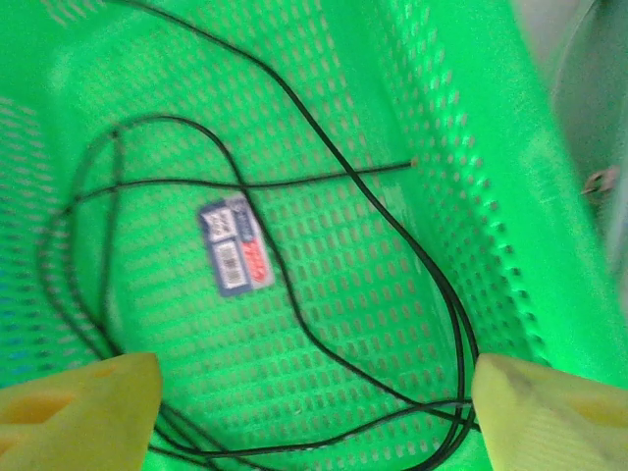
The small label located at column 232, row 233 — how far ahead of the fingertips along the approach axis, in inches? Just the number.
5.0
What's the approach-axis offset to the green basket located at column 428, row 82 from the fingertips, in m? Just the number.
0.081
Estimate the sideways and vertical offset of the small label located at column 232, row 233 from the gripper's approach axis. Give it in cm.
left by 4.8; down by 2.5
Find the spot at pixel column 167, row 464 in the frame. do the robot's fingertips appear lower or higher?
higher
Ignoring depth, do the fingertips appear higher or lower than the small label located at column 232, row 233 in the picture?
lower
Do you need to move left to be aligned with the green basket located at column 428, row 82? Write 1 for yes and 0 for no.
0
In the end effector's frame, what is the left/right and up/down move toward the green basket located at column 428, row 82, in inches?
right by 1.6; up by 2.3
